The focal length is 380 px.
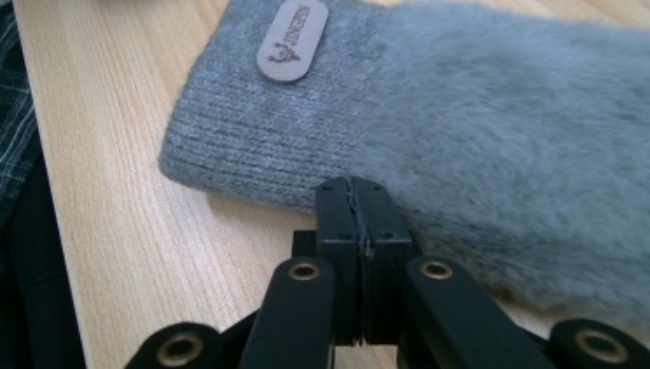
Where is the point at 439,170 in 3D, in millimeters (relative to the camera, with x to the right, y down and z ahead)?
(35, -4, 119)

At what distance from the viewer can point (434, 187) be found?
0.109 m

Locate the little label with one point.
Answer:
[292,39]

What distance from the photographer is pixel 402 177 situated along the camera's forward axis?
0.101m

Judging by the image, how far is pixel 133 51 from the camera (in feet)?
0.553

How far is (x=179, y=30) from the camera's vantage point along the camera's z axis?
0.560ft

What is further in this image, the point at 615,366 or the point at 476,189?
the point at 476,189

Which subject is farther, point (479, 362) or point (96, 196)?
point (96, 196)

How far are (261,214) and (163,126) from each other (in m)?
0.057

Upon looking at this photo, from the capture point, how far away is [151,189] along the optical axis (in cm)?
13.9

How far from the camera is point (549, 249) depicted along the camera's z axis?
0.108 meters

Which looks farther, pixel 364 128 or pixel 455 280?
pixel 364 128

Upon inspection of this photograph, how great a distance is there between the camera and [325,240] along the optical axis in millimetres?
76

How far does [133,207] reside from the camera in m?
0.137

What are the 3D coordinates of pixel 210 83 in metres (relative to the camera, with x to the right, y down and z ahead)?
(-0.040, -0.035, 0.130)

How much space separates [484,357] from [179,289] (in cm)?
10.2

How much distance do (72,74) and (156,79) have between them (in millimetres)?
42
